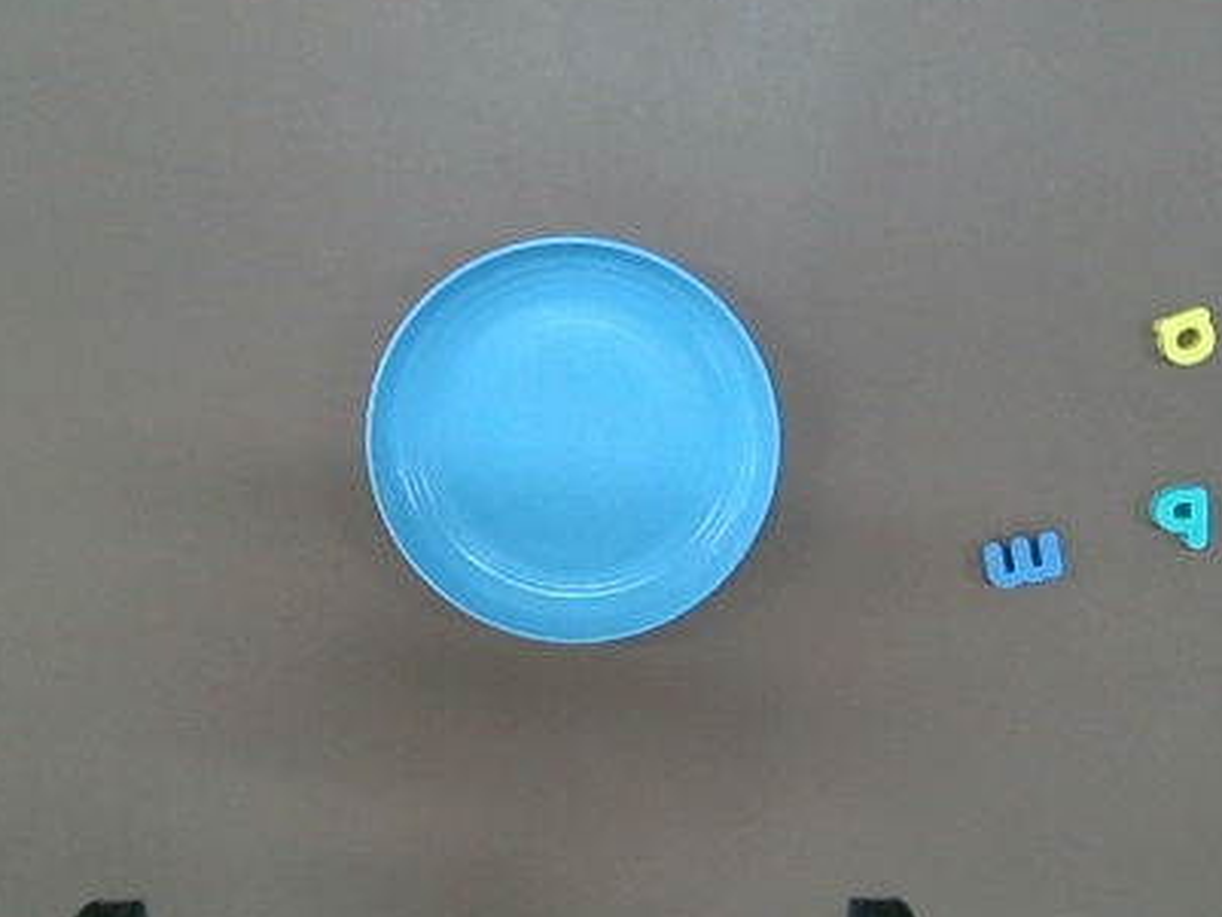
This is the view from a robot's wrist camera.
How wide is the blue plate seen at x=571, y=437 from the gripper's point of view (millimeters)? Approximately 197 millimeters.
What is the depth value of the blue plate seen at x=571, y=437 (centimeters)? 58.5 centimeters, roughly.
